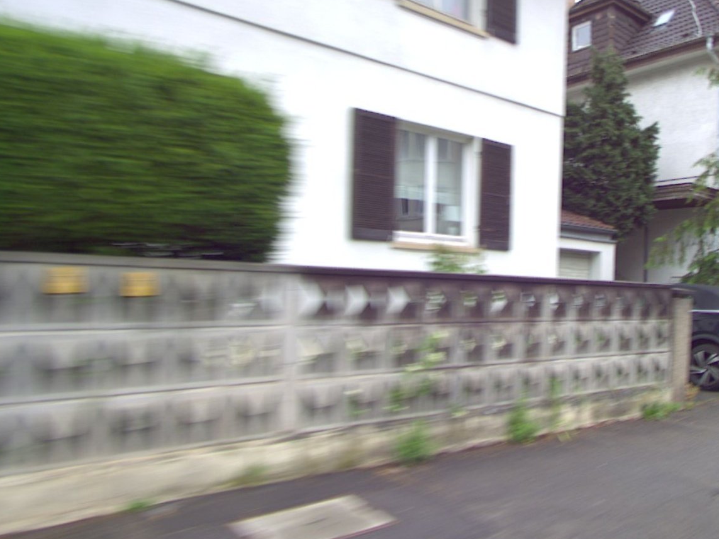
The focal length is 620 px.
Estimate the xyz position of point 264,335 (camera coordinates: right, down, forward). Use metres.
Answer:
(-0.63, 0.44, 4.39)

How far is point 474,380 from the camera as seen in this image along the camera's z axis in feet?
17.7

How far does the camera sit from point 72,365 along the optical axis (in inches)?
146

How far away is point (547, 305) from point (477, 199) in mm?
3760

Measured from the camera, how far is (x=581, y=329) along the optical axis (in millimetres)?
6163

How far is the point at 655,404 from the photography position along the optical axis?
6.74m

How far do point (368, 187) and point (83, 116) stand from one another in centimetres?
488

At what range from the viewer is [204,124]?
409cm

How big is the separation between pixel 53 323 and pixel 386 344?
2.26 m

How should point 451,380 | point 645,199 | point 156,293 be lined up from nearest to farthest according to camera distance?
point 156,293
point 451,380
point 645,199

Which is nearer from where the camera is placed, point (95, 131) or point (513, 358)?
point (95, 131)

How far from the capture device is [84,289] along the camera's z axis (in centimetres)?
400

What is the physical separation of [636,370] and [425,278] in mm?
3773

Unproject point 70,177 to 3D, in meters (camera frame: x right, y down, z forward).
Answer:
(-1.52, -0.47, 3.64)

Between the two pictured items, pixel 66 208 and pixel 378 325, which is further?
pixel 378 325

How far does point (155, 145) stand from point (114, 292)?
0.86m

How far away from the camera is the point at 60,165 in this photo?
362 centimetres

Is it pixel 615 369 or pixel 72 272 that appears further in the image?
pixel 615 369

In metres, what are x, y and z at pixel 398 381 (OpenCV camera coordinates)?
(0.32, 0.86, 4.97)

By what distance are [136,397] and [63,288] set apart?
741mm

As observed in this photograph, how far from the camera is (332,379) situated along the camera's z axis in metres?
4.66

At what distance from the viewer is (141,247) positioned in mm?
4097

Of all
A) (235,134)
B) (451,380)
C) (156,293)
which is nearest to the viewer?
(235,134)
